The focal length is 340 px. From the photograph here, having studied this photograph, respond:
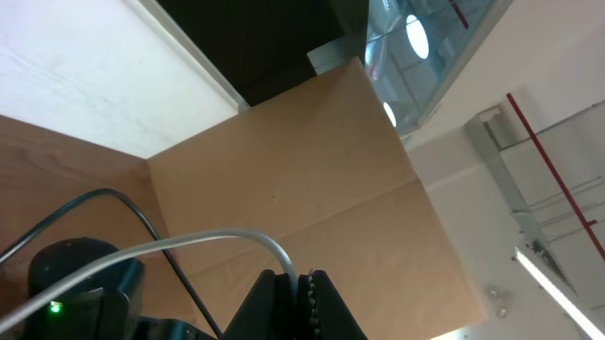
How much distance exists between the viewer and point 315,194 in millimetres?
1014

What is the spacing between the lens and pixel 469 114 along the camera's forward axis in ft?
9.995

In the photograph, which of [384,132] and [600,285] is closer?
[384,132]

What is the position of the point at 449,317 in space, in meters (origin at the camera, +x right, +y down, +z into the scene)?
(0.397, 0.401, 0.917)

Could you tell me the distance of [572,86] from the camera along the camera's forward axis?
2.357m

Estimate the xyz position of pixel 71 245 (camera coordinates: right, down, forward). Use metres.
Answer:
(-0.169, 0.055, 0.241)

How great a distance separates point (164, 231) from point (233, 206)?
0.234 metres

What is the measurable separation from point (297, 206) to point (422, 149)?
9.727 feet

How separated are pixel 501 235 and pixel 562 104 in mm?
1436

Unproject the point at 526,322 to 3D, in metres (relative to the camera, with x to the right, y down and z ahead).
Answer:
(2.183, 1.490, 3.300)

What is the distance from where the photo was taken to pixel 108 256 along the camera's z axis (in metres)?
0.236

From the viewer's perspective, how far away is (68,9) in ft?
1.642

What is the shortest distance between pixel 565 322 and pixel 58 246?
426.5 centimetres

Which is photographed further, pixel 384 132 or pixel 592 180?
pixel 592 180

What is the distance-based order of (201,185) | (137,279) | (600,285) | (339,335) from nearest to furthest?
(339,335)
(137,279)
(201,185)
(600,285)

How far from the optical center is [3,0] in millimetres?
448

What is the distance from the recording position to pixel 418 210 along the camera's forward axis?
3.153ft

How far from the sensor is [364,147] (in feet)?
3.307

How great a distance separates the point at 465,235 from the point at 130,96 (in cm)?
353.5

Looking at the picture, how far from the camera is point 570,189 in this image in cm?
297.9

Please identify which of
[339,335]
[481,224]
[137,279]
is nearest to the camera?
[339,335]

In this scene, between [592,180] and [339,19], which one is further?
[592,180]

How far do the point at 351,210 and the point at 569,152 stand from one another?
301.2cm
